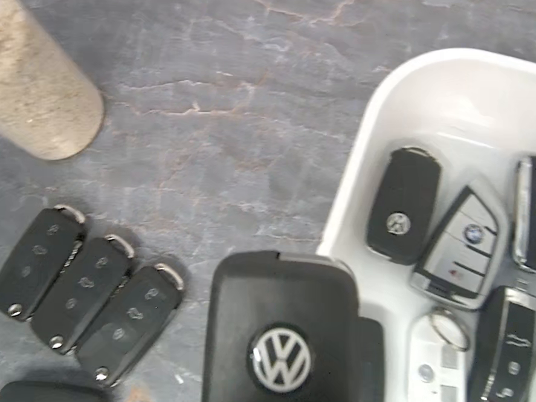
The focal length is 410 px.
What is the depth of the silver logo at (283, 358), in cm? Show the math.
True size: about 1.2 cm
Opposite edges: (254, 373), (308, 346)
Size in the image = sqrt((308 - 254)^2 + (373 - 346)^2) = 60 px
Distance from the camera = focal length * true size / size in the image = 410 * 1.2 / 60 = 8.2 cm
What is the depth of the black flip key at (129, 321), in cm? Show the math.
True size: about 3.4 cm
Opposite edges: (107, 303), (153, 341)
Size in the image = sqrt((153 - 107)^2 + (341 - 303)^2) = 60 px
Distance from the camera = focal length * true size / size in the image = 410 * 3.4 / 60 = 23.2 cm
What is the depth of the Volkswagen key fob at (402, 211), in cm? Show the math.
True size: about 6.6 cm
Opposite edges: (387, 257), (423, 149)
Size in the image = sqrt((423 - 387)^2 + (257 - 149)^2) = 114 px
Distance from the camera = focal length * true size / size in the image = 410 * 6.6 / 114 = 23.7 cm
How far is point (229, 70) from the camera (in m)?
0.29
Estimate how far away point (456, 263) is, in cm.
23.0
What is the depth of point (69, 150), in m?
0.28
